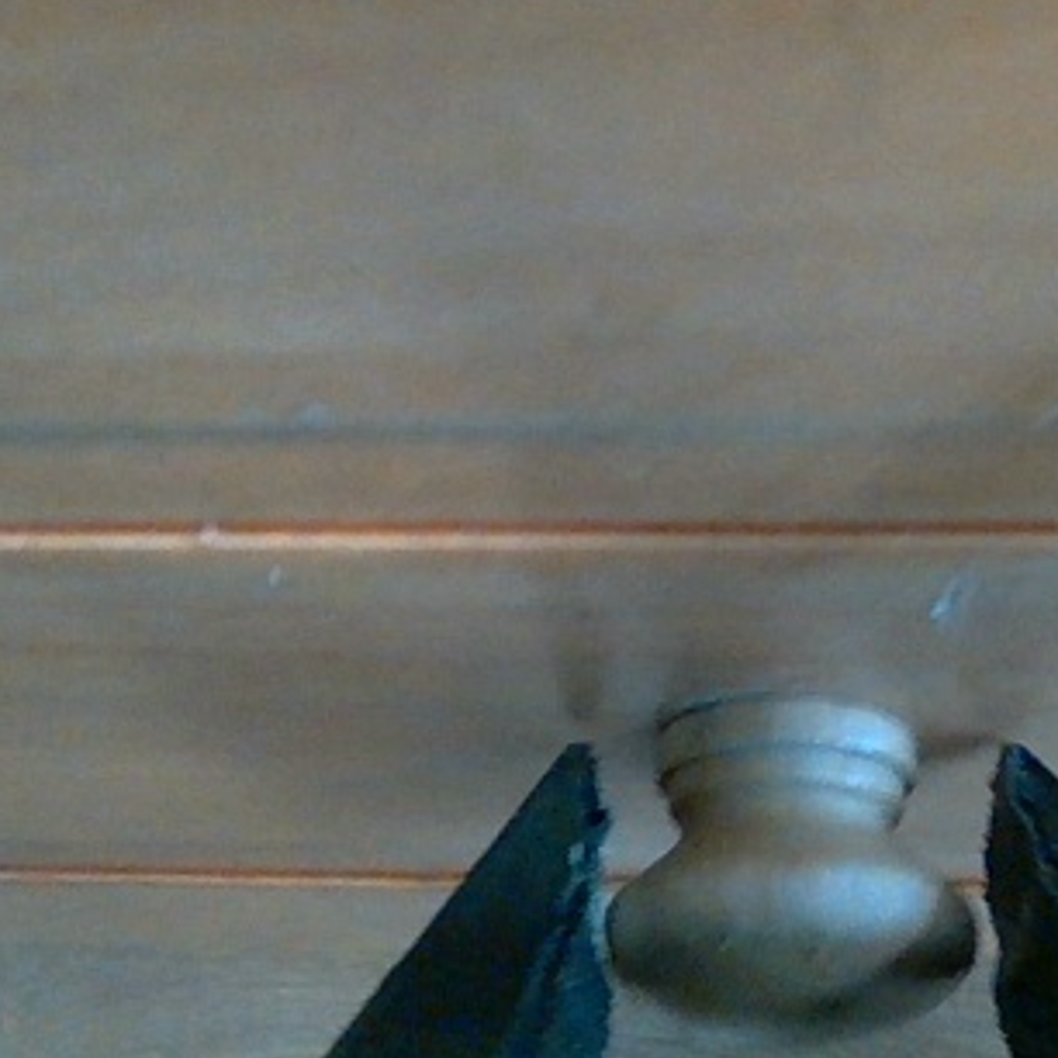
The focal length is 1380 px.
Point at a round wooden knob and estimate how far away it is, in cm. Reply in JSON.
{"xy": [793, 893], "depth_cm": 8.1}
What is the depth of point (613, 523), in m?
0.067
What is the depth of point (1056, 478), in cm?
6.3
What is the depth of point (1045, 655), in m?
0.080
